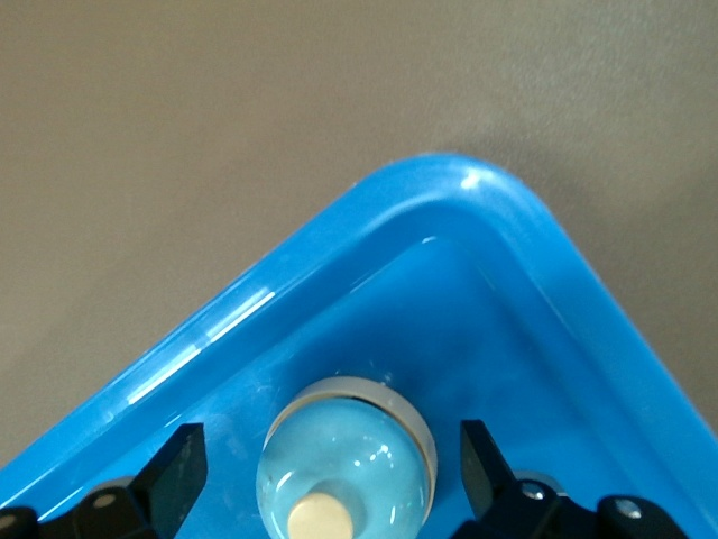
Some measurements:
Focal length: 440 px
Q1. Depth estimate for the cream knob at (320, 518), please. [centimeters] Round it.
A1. 13 cm

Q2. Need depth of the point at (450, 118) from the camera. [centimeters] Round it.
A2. 15 cm

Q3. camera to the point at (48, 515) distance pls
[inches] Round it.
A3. 8 in

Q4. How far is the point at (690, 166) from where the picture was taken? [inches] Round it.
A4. 5 in

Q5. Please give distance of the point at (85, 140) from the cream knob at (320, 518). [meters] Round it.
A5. 0.17 m

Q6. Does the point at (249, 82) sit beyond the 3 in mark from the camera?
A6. yes

